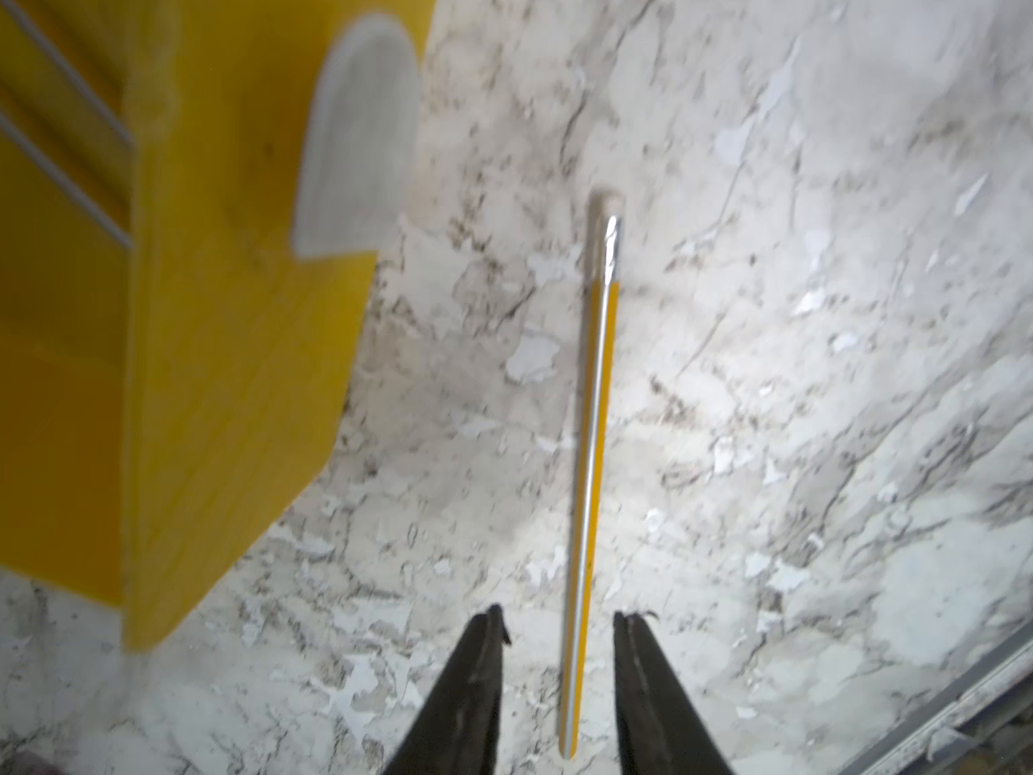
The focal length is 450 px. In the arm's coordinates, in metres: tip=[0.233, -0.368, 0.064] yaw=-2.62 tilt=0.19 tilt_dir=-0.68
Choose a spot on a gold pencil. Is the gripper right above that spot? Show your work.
Gold pencil: pixel (608, 206)
Going straight down, the gripper lands at: (564, 501)
Gap right in the picture ≈ 0.010 m
Gap up in the picture ≈ 0.082 m
Picture right, in the arm's axes = (cos(yaw), sin(yaw)) = (cos(-2.62), sin(-2.62)) = (-0.867, -0.498)
Picture up, in the arm's axes = (-sin(yaw), cos(yaw)) = (0.498, -0.867)
Move = gap right × picture right + gap up × picture up = 0.010 × (-0.867, -0.498) + 0.082 × (0.498, -0.867) = (0.032, -0.076) m
Target = tip + move = (0.233, -0.368) + (0.032, -0.076) = (0.265, -0.444) m
Length of the move = √(0.032² + (-0.076)²) = 0.082 m
Lined up (within 0.02 m)? 0.082 ≥ 0.02, so no
